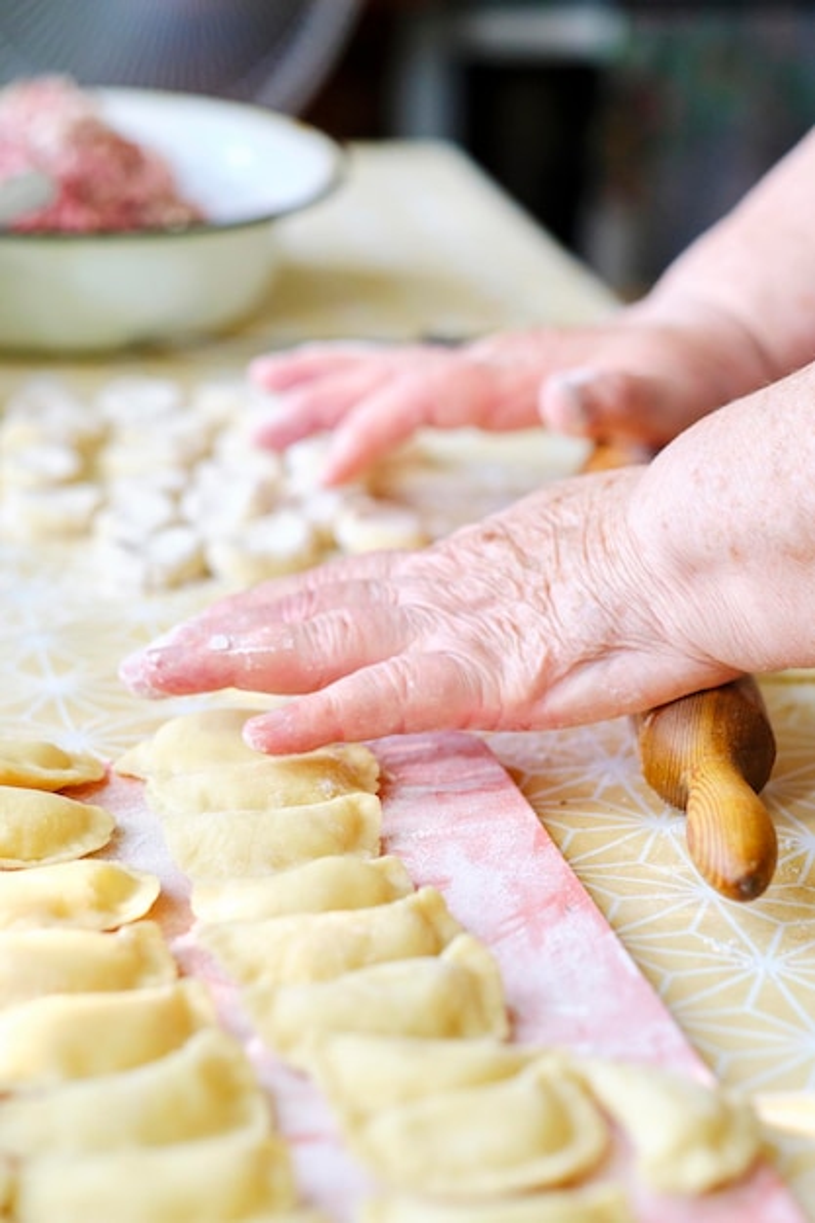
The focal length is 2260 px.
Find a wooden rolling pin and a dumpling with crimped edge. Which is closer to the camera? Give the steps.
Wooden rolling pin: at (710, 764), depth ≈ 71.0 cm
Dumpling with crimped edge: at (487, 1136), depth ≈ 58.4 cm
Compare the depths: 58.4 < 71.0
Answer: dumpling with crimped edge
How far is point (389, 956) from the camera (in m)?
0.645
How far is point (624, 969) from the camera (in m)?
0.654
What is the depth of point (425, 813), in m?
0.731
